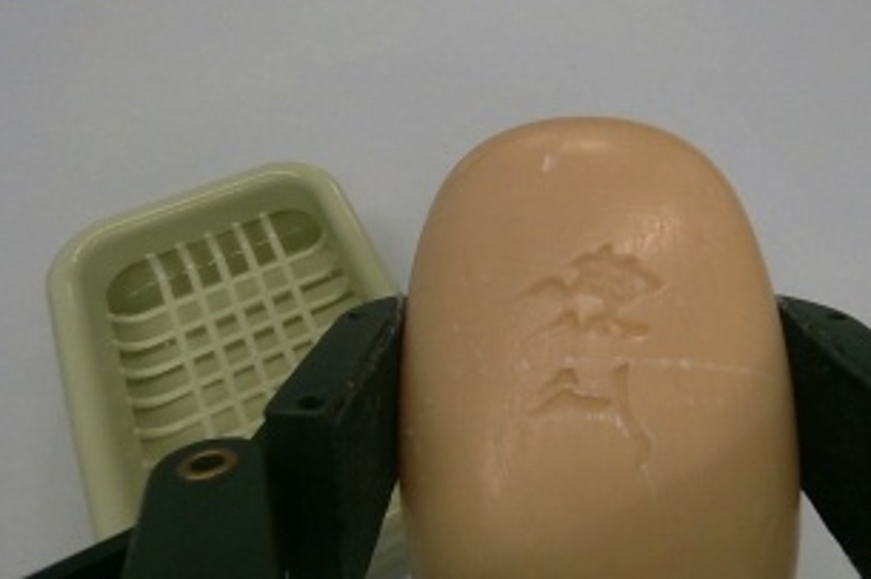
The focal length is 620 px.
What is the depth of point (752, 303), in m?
0.083
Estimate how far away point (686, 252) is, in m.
0.082
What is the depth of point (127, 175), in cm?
23.0
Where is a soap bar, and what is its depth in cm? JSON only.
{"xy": [601, 480], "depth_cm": 7.1}
